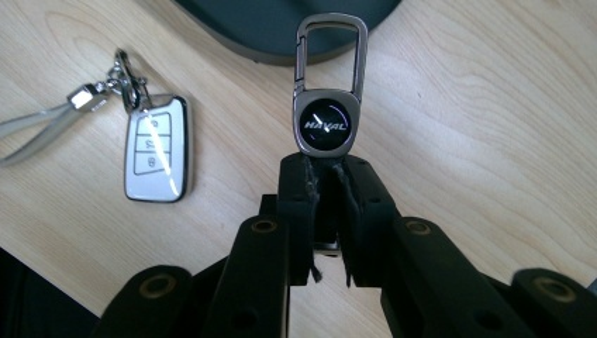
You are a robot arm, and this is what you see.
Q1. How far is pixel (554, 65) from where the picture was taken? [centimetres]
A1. around 20.7 centimetres

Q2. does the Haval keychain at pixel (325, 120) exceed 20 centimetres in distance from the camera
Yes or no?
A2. no

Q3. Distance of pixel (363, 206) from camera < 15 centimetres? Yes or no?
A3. yes

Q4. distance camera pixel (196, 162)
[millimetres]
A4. around 201 millimetres

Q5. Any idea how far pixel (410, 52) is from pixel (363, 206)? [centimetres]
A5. around 16.4 centimetres

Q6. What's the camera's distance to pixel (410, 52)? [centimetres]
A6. around 20.1 centimetres

